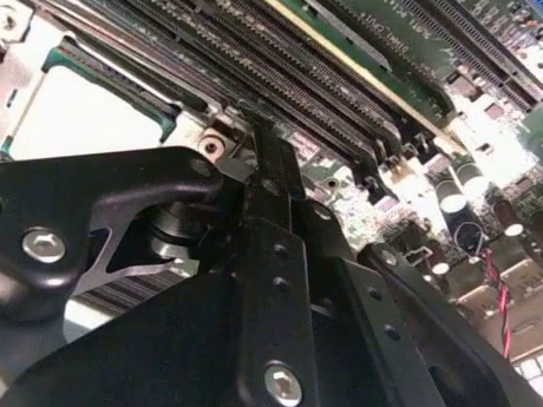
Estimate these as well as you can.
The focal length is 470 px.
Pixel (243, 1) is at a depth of 124mm.
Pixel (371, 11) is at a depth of 130mm.
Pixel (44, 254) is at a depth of 67mm.
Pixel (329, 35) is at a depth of 130mm.
